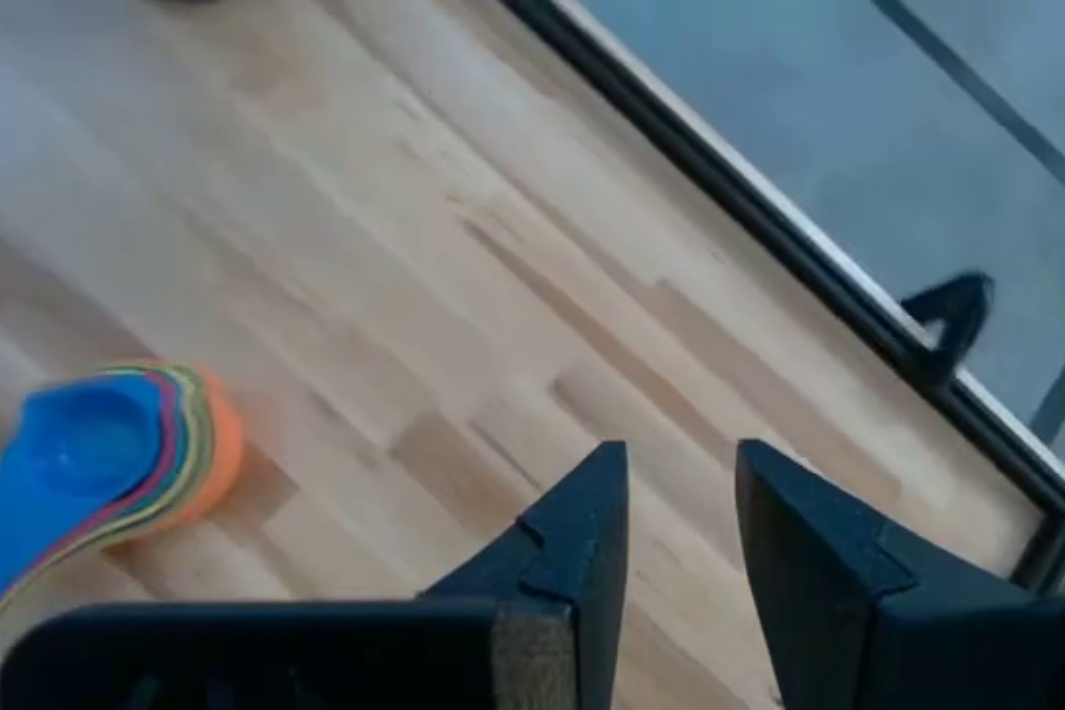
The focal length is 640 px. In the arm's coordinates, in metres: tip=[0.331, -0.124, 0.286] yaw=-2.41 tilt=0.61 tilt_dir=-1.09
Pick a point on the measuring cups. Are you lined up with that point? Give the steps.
Measuring cups: pixel (123, 458)
Going straight down, the gripper lands at: (562, 498)
Error right in the picture ≈ -0.207 m
Error up in the picture ≈ 0.013 m
Picture right, in the arm's axes = (cos(yaw), sin(yaw)) = (cos(-2.41), sin(-2.41)) = (-0.744, -0.668)
Picture up, in the arm's axes = (-sin(yaw), cos(yaw)) = (0.668, -0.744)
Move = error right × picture right + error up × picture up = -0.207 × (-0.744, -0.668) + 0.013 × (0.668, -0.744) = (0.163, 0.129) m
Target = tip + move = (0.331, -0.124) + (0.163, 0.129) = (0.494, 0.005) m
Length of the move = √(0.163² + 0.129²) = 0.208 m
Lined up (within 0.02 m)? 0.208 ≥ 0.02, so no
